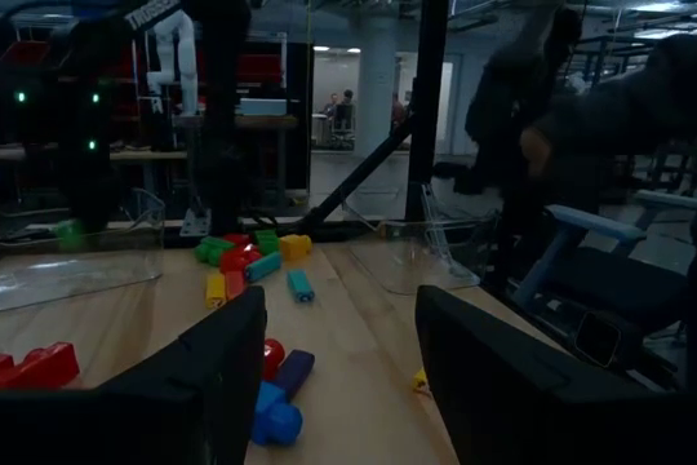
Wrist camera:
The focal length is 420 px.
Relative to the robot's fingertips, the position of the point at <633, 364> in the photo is lower.
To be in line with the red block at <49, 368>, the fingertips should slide 0.239 meters to the left.
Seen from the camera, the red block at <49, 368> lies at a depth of 0.365 meters.
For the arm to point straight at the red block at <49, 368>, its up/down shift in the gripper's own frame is 0.179 meters down.
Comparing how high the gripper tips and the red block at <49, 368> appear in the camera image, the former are higher.
